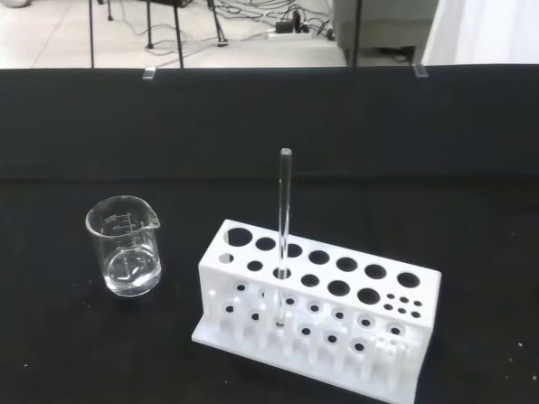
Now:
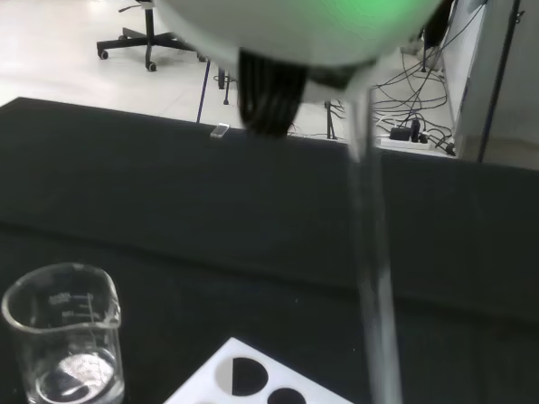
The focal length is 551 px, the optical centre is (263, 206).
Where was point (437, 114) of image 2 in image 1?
[313, 0]
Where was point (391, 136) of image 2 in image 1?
[276, 31]
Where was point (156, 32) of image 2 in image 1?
out of view
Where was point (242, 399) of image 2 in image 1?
[242, 247]
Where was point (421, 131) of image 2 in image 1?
[302, 21]
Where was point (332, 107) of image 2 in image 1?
[216, 8]
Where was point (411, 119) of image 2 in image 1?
[291, 10]
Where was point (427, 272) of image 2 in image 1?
[326, 157]
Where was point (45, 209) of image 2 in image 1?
[44, 163]
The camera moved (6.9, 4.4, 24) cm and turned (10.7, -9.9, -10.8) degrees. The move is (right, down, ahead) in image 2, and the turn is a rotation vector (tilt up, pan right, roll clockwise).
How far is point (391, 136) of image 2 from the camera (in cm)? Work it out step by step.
Same point in image 1: (276, 31)
Lens distortion: small
Without the rotation = (276, 31) rotated by (-10.7, 9.9, 10.8) degrees = (393, 150)
Parallax in y = 150 − 136 = 14 px
Pixels from centre = 150 − 206 = -56 px
Depth = (focal length × move down − pixels from centre × move ahead) ÷ parallax = (551 × 4.4 − (-56) × 24) ÷ 14 = (2424.4 − (-1344)) ÷ 14 = 3768.4 ÷ 14 = 269.2 cm
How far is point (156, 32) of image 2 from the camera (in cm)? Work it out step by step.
Same point in image 1: out of view, so can't triangulate
Depth ≈ 359.3 cm
